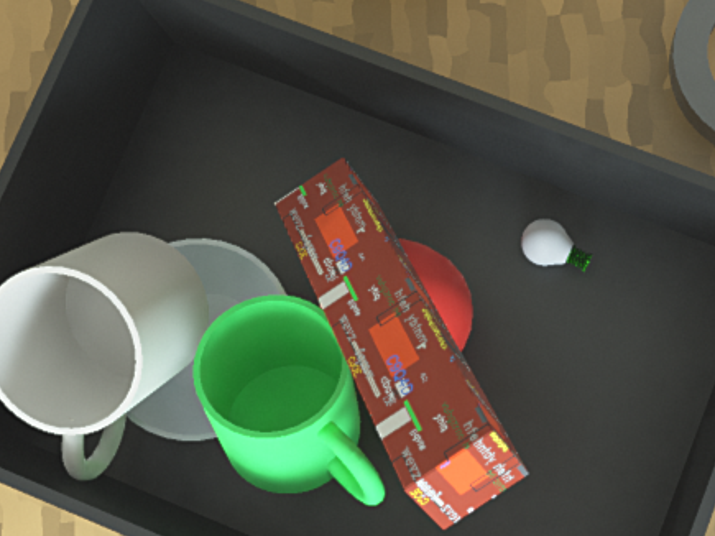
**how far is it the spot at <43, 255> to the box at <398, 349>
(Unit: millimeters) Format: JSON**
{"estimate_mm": 249}

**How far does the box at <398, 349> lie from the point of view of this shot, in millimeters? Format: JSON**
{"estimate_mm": 545}

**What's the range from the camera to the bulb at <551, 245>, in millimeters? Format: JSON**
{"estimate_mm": 683}

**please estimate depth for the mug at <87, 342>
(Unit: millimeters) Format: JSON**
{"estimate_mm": 687}

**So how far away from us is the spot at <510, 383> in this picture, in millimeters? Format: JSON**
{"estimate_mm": 699}

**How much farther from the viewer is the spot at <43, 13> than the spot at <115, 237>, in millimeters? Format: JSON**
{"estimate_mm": 117}

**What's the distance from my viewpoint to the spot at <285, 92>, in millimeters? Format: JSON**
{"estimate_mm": 743}

